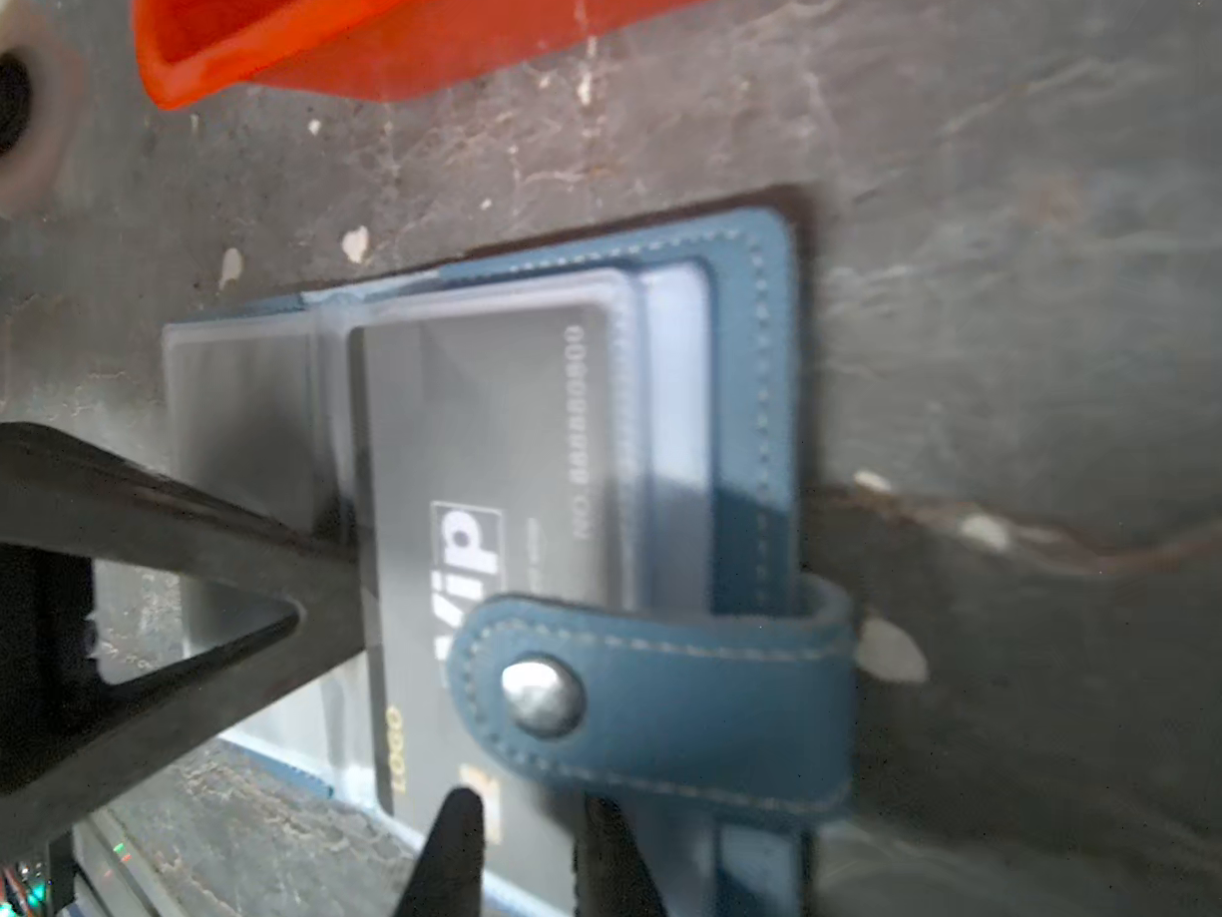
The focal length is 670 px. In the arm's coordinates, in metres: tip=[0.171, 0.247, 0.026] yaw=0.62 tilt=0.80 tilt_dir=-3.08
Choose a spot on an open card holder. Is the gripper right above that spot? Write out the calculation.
Open card holder: pixel (755, 336)
Spot straight below the gripper: (558, 798)
Gap right in the picture: about 0.027 m
Gap up in the picture: about 0.063 m
Picture right, in the arm's axes = (cos(yaw), sin(yaw)) = (cos(0.62), sin(0.62)) = (0.814, 0.581)
Picture up, in the arm's axes = (-sin(yaw), cos(yaw)) = (-0.581, 0.814)
Move = gap right * picture right + gap up * picture up = 0.027 * (0.814, 0.581) + 0.063 * (-0.581, 0.814) = (-0.015, 0.067) m
Goal = tip + move = (0.171, 0.247) + (-0.015, 0.067) = (0.156, 0.314) m
Length of the move = sqrt((-0.015)^2 + 0.067^2) = 0.069 m
Lined up (within 0.02 m)? 0.069 >= 0.02, so no
